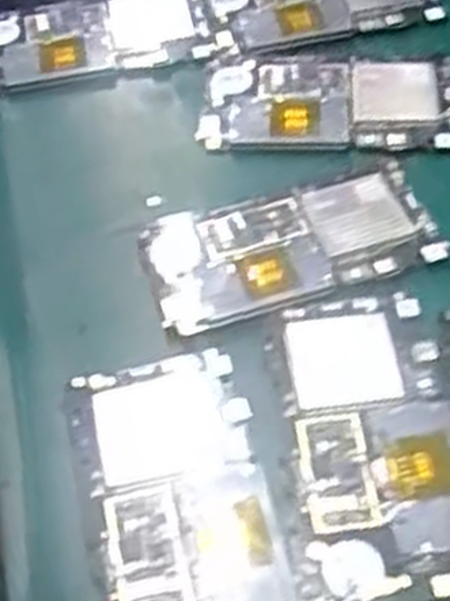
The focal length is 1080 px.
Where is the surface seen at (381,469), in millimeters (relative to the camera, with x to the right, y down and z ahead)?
(58, 61, 413)

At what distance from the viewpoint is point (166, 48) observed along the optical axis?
56.4 cm

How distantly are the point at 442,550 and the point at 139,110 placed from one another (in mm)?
265

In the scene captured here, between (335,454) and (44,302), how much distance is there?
14.5 cm

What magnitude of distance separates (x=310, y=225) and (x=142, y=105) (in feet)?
0.401

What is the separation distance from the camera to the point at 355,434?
0.422 meters

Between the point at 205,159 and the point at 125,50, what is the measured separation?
0.301 feet

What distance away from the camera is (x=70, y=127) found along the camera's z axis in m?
0.544

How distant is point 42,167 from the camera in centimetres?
52.7

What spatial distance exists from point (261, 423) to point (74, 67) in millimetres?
238

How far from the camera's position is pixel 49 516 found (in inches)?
16.21

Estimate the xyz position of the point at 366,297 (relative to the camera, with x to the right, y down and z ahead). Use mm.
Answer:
(59, -2, 459)

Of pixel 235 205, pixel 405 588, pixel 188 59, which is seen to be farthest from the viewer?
pixel 188 59

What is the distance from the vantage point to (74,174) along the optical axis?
52.1 centimetres

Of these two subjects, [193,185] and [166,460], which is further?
[193,185]

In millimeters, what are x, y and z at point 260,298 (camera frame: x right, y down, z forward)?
(15, -1, 460)

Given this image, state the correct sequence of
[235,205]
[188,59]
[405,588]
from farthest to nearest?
1. [188,59]
2. [235,205]
3. [405,588]

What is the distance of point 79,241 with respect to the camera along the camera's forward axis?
1.628 feet

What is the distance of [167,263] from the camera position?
47.8cm

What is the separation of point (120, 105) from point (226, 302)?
0.147m

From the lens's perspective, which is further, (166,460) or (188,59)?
(188,59)

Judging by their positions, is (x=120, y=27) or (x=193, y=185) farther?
(x=120, y=27)

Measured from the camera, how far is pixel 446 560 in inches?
15.45
